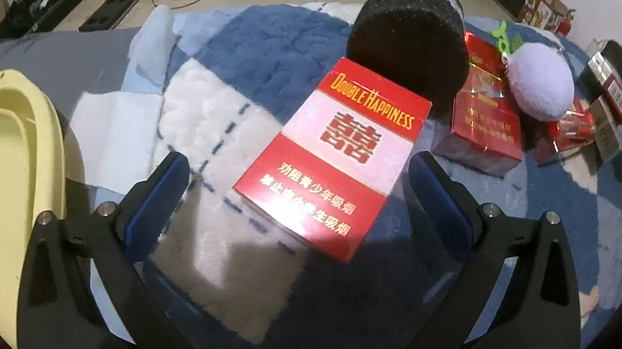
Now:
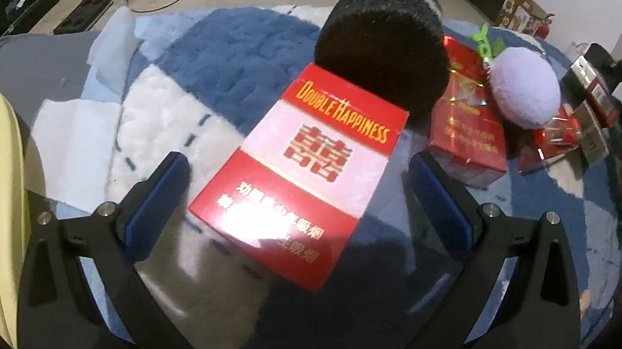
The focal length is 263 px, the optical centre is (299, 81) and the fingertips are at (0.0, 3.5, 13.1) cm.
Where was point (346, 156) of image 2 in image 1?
[376, 140]
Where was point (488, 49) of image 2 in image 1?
[506, 44]
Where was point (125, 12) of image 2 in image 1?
[164, 9]
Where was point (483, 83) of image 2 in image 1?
[501, 77]
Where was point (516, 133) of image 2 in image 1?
[531, 124]
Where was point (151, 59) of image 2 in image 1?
[190, 53]
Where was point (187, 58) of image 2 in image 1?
[226, 52]
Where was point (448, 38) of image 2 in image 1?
[469, 34]
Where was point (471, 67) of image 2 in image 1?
[490, 62]
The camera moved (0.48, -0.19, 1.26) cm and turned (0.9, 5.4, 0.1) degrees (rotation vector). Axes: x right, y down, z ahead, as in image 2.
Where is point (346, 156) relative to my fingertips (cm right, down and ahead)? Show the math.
Same point in image 1: (376, 140)
Lens distortion: small
Without the rotation = (376, 140) rotated by (-0.9, -5.4, -0.1) degrees = (350, 143)
Disparity in y = 143 - 156 = -13 px
Pixels from centre = 143 - 81 = 62 px
Depth = (focal length * move down - pixels from centre * move ahead) / disparity = (263 * (-0.19) - 62 * 1.26) / (-13) = (-49.97 - 78.12) / (-13) = -128.09 / (-13) = 9.9 cm
Right of the camera = (x - centre x) * depth / focal length = (346 - 299) * 9.9 / 263 = 1.8 cm
Down from the camera = (y - centre y) * depth / focal length = (156 - 81) * 9.9 / 263 = 2.8 cm
From the fingertips = (right, down, depth) - fingertips = (1.8, 2.8, 9.9) - (0.0, 3.5, 13.1) = (1.8, -0.7, -3.2) cm
Would closing now pinch that exact spot? maybe
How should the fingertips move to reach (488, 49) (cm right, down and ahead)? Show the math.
Same point in image 1: (506, 44)
Lens distortion: too large to triangulate
Depth by eye: about 14.8 cm
Right of the camera: about 13.2 cm
Down from the camera: about -2.3 cm
From the fingertips = (right, down, depth) - fingertips = (13.2, -2.3, 14.8) - (0.0, 3.5, 13.1) = (13.2, -5.8, 1.7) cm
Would closing now pinch that exact spot? no
